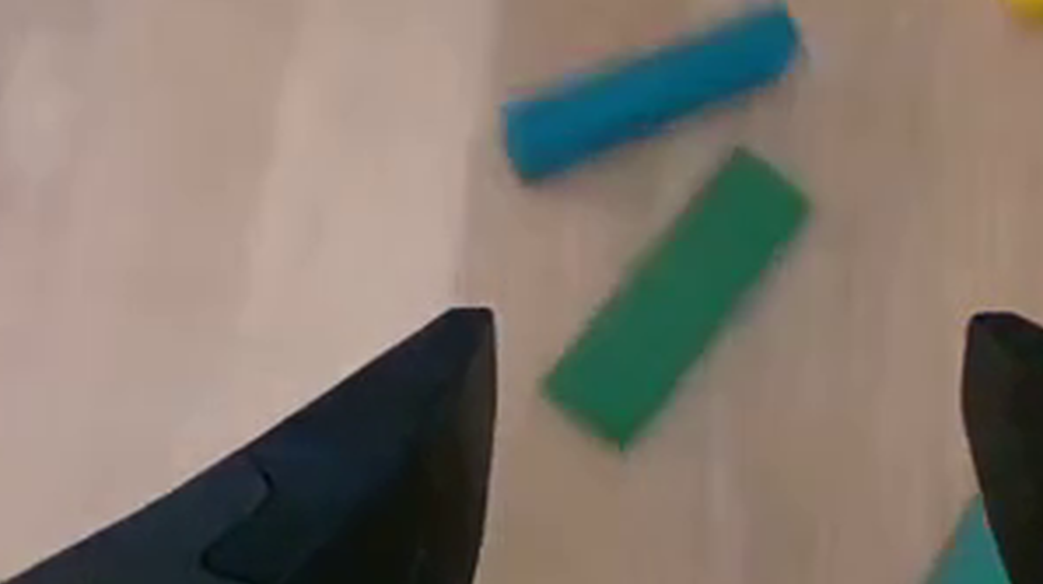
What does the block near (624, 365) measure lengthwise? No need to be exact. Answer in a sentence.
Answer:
That's around 7 centimeters.
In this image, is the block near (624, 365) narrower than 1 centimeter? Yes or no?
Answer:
no
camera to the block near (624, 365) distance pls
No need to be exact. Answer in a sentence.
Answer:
That's 26 centimeters.
